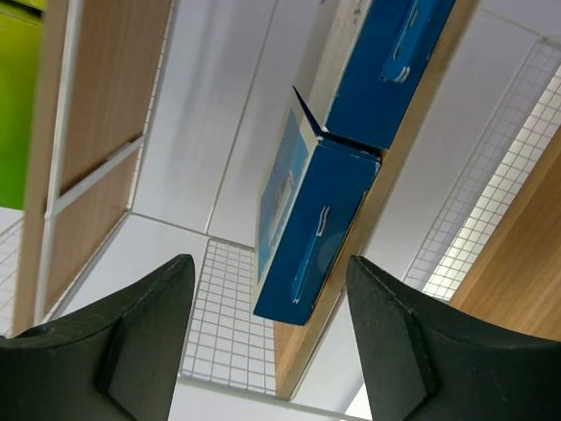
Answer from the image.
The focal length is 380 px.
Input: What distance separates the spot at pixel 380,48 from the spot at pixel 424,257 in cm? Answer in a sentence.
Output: Going straight from the spot at pixel 380,48 to the spot at pixel 424,257 covers 38.5 cm.
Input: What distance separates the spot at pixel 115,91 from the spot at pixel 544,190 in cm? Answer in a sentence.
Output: Going straight from the spot at pixel 115,91 to the spot at pixel 544,190 covers 39.8 cm.
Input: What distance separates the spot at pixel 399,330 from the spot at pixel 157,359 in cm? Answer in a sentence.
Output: Going straight from the spot at pixel 399,330 to the spot at pixel 157,359 covers 6.6 cm.
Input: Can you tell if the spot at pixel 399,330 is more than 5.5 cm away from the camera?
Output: Yes
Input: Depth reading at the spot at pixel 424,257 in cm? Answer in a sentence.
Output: The spot at pixel 424,257 lies at roughly 49.7 cm from the camera.
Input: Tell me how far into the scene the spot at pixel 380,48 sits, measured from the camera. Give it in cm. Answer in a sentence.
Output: The distance between the lens and the spot at pixel 380,48 is 16.5 cm.
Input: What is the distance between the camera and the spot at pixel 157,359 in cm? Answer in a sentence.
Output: The estimated depth of the spot at pixel 157,359 from the camera is 10.5 cm.
